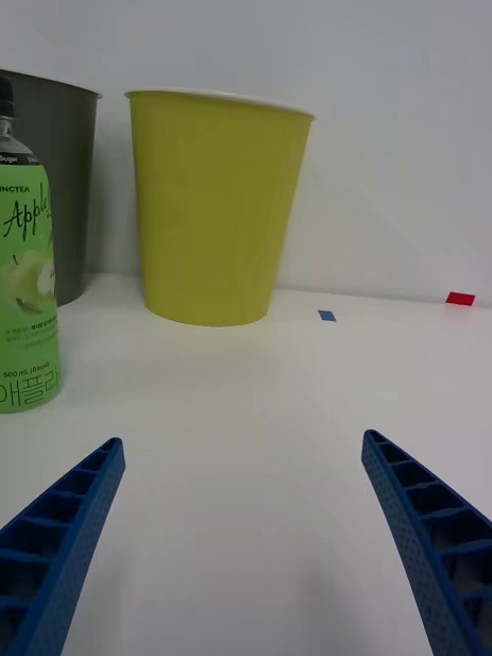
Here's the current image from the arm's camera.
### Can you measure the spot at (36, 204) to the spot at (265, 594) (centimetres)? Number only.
24.4

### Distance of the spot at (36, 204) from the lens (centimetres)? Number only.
24.8

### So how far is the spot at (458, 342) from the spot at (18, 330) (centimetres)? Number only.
47.1

